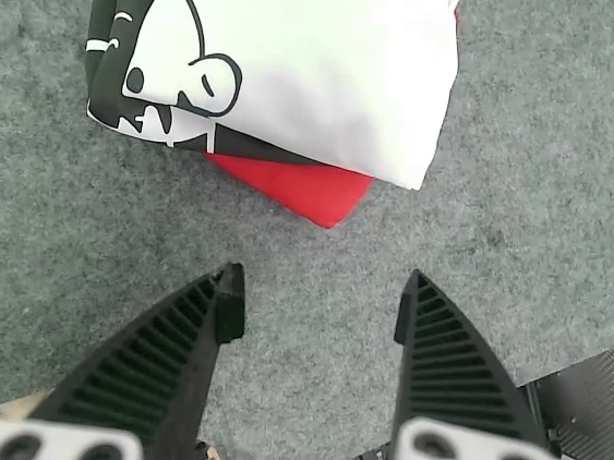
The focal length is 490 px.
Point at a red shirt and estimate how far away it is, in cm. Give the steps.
Pixel: (300, 189)
Edges: (226, 171), (357, 204)
Span in the image = √((357 - 226)² + (204 - 171)²) = 135 px
Physical span ≈ 7.1 cm
Depth = focal length × physical span / span in the image = 490 × 7.1 / 135 = 25.8 cm
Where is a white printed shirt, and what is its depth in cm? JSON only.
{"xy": [340, 35], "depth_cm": 21.2}
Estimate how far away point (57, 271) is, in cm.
25.1
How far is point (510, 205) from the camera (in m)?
0.322
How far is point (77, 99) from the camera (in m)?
0.254
